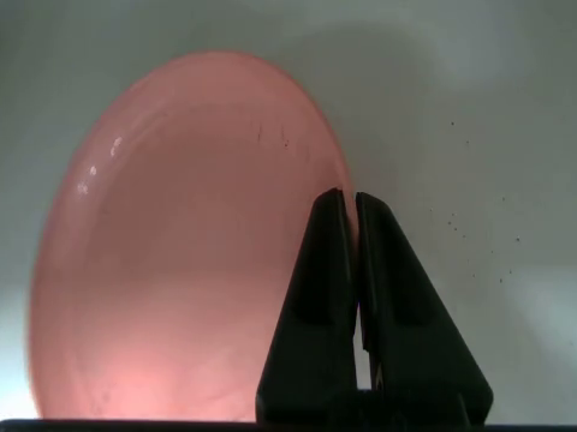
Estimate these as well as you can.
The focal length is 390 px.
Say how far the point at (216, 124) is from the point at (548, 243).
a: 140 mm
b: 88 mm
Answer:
a
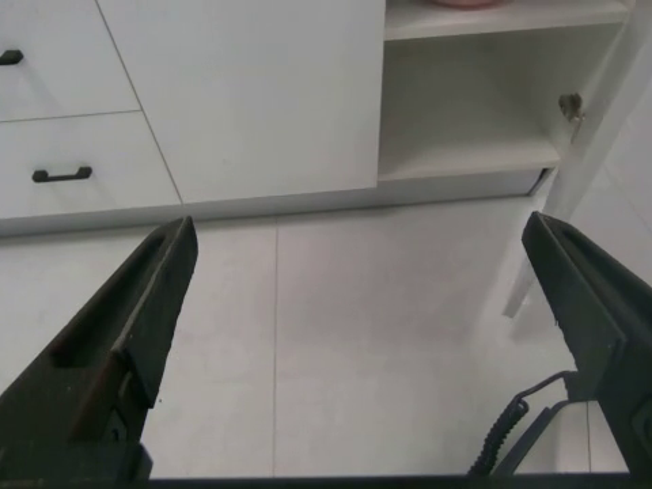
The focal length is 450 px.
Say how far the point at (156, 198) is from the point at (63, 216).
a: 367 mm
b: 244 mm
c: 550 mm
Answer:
b
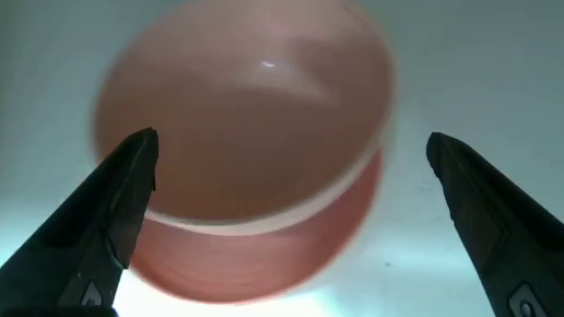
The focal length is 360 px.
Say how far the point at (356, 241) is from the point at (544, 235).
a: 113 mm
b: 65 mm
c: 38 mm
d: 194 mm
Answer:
a
